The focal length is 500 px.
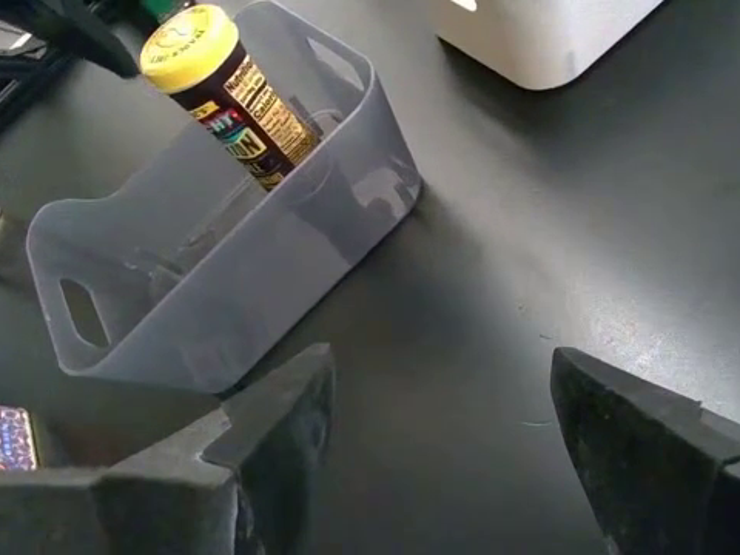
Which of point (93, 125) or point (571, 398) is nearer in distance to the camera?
point (571, 398)

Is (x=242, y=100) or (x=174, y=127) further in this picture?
(x=174, y=127)

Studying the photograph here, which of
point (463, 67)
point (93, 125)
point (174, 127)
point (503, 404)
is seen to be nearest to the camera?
point (503, 404)

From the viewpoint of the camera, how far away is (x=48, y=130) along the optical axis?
21.48 inches

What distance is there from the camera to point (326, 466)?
24.3cm

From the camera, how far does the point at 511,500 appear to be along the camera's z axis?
0.653 ft

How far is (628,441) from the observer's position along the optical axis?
0.077 meters

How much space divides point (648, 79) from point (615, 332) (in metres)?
0.140

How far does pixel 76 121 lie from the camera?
525 mm

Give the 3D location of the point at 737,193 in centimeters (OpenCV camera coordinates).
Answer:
(16.1, -3.7, 20.8)

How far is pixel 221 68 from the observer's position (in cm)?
24.3

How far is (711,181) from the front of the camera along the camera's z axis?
8.47 inches

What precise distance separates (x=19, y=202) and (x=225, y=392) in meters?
0.365

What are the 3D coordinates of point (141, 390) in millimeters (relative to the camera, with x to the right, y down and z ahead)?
(-143, 71, 321)

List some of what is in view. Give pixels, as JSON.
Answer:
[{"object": "clear bin", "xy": [230, 248]}]

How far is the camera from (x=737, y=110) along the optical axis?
0.223 meters

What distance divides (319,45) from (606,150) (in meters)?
0.158

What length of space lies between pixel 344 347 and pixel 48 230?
185 millimetres
